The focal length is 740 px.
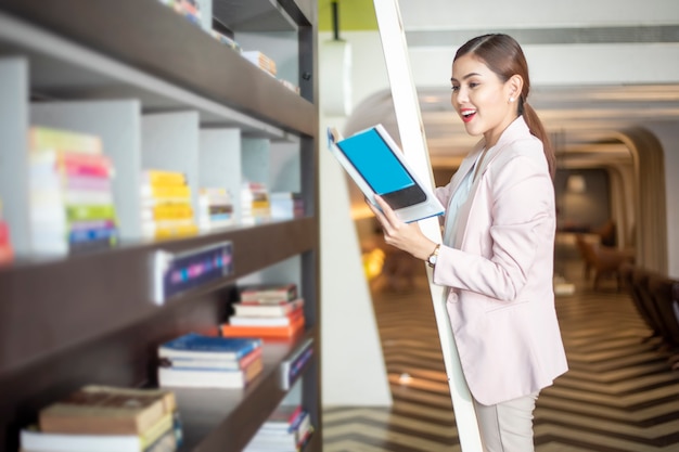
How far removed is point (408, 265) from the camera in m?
14.5

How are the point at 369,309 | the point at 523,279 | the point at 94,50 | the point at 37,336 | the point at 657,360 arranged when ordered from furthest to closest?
the point at 657,360 > the point at 369,309 > the point at 523,279 > the point at 94,50 > the point at 37,336

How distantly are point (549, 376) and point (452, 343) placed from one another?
1.05 ft

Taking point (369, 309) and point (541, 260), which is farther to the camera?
point (369, 309)

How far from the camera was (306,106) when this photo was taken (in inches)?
110

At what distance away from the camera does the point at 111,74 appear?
1.29m

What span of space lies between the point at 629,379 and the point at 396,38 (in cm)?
520

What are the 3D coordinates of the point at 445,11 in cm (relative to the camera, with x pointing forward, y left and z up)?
(552, -78, 159)

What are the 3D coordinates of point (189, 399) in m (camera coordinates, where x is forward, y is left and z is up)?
(1.96, 0.40, -0.46)

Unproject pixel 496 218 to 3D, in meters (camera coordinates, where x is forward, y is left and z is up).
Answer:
(2.13, -0.45, 0.02)

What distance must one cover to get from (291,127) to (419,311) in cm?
831

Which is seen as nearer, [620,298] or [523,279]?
[523,279]

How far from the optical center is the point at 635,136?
41.0 ft

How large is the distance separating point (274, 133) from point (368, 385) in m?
3.37

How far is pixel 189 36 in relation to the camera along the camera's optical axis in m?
1.56

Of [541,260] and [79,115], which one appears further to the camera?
[541,260]

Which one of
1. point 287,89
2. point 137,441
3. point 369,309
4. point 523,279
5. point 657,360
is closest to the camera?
point 137,441

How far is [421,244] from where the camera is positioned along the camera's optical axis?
2.21m

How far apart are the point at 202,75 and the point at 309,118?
48.5 inches

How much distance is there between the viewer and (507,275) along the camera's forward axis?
2.10 m

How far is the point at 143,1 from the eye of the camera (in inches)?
51.8

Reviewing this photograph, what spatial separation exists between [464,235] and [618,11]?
13.4 feet

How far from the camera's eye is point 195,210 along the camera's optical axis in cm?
182
